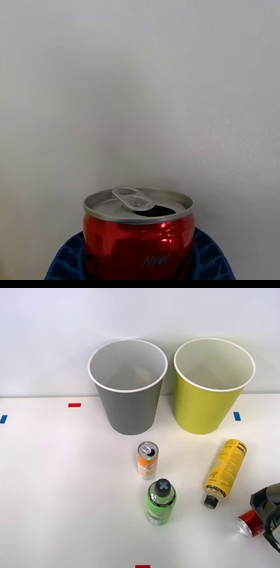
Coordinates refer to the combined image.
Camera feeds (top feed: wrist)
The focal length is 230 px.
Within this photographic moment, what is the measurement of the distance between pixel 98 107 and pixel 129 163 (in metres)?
0.041

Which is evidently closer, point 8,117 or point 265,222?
point 265,222

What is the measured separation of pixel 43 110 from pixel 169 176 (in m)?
0.092

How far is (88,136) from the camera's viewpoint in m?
0.147

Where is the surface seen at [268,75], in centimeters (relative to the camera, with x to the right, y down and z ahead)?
(7.4, -3.7, 13.4)

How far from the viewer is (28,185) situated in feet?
0.499

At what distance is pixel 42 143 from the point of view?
5.96 inches

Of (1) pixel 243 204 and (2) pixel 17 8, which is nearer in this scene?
(1) pixel 243 204

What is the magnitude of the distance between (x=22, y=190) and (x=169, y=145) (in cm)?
10.4

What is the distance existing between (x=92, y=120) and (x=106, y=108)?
1.1 cm

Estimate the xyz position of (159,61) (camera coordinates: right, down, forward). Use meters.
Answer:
(0.012, -0.048, 0.142)

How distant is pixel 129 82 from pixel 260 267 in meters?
0.138

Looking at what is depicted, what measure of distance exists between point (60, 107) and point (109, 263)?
10.0 centimetres

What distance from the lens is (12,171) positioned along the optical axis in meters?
0.154

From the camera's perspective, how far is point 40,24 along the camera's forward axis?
6.04 inches

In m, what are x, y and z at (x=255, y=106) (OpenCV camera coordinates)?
(0.067, -0.019, 0.134)

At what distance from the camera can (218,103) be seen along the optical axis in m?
0.137

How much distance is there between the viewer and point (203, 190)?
0.448 ft

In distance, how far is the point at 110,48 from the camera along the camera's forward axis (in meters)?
0.147

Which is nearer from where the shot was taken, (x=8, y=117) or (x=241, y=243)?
(x=241, y=243)

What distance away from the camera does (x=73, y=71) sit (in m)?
0.150
